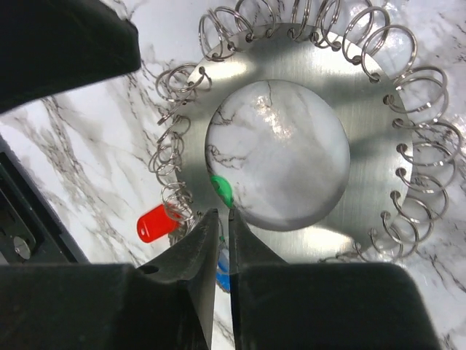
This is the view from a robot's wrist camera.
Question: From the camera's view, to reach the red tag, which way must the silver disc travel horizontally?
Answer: left

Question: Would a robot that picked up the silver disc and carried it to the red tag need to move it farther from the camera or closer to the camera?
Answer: farther

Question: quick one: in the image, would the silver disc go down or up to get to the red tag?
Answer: down

